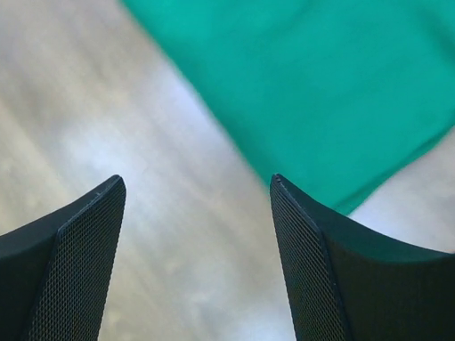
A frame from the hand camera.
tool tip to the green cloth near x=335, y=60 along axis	0.147 m
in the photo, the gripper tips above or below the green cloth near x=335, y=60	below
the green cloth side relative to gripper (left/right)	right
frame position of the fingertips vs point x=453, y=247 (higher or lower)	higher
